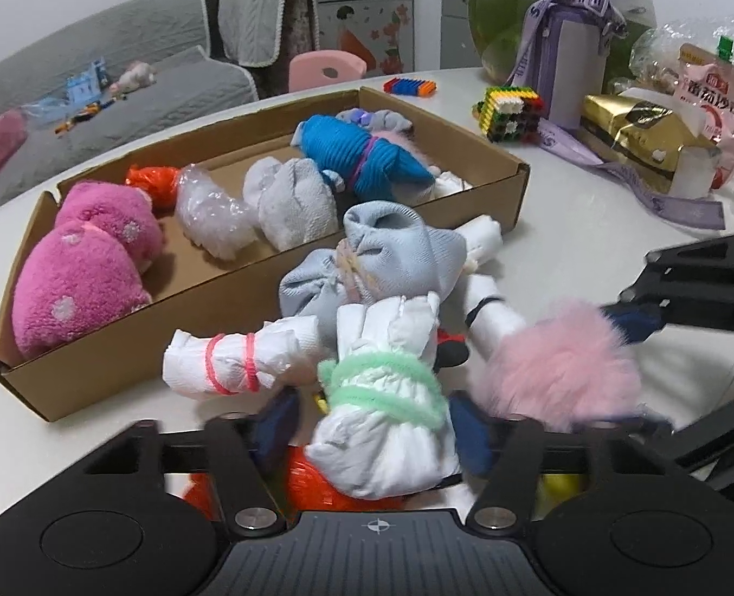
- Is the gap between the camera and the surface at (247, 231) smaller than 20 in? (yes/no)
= yes
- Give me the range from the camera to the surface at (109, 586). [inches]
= 1.5
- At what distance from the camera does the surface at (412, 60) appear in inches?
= 58.9
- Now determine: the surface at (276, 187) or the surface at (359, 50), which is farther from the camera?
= surface at (359, 50)
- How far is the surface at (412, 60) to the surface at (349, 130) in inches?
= 60.5
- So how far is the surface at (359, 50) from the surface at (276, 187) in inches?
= 56.4
